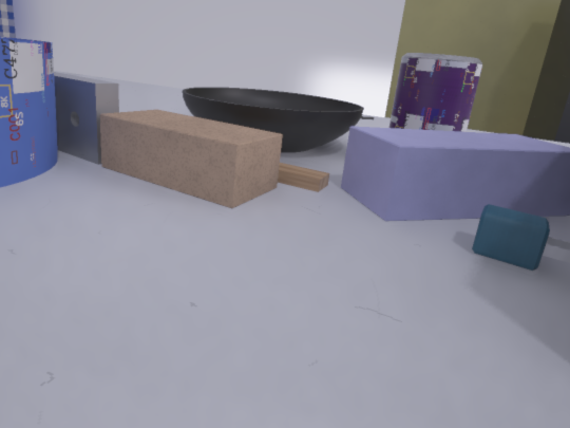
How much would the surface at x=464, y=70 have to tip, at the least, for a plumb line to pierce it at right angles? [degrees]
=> 90°
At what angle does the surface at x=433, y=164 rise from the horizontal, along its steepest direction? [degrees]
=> 90°
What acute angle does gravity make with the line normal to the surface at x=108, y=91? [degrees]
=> 90°
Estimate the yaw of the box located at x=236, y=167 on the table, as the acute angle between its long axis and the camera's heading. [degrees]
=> 64°
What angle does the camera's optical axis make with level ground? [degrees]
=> 22°
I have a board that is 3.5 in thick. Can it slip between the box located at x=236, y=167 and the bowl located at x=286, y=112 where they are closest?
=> No
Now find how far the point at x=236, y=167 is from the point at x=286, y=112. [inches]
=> 4.8 in
